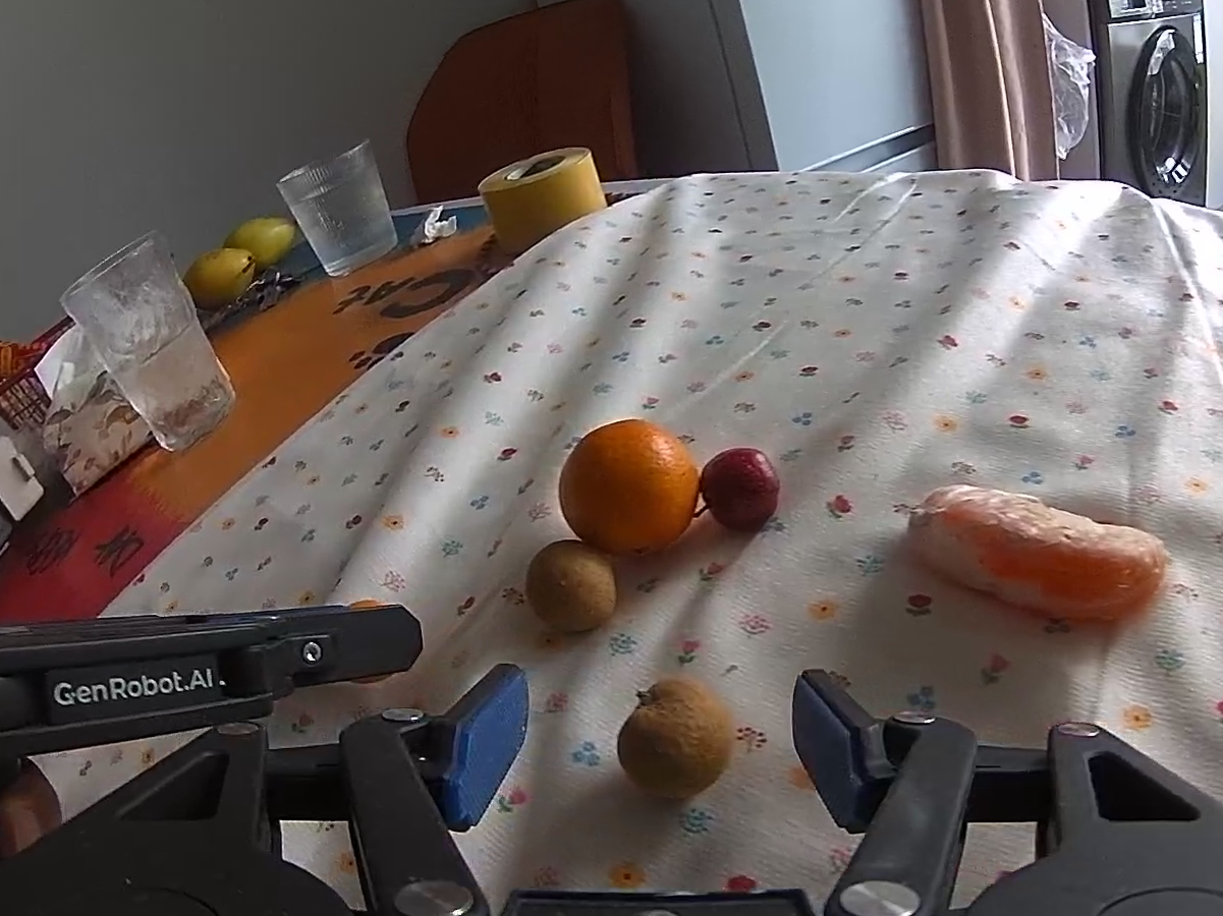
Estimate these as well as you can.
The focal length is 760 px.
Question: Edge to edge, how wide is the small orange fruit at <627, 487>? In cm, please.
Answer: Approximately 4 cm.

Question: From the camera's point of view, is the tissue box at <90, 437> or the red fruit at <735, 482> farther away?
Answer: The tissue box is deeper.

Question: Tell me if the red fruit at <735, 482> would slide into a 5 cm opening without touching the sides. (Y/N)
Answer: Y

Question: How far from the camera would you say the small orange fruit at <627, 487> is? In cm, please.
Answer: Around 21 cm.

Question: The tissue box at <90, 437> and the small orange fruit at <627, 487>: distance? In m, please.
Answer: I get 0.43 m.

